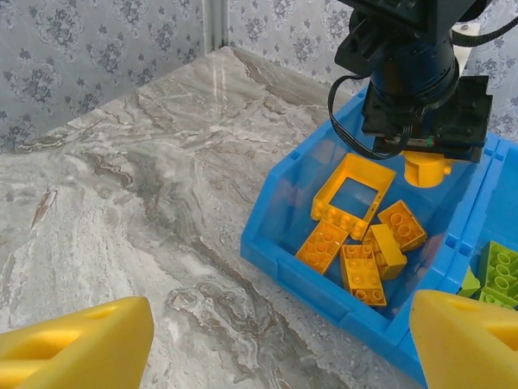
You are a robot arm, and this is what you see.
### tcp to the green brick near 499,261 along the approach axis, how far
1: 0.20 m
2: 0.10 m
1

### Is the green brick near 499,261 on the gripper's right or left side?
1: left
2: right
2

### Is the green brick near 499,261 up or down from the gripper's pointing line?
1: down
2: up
1

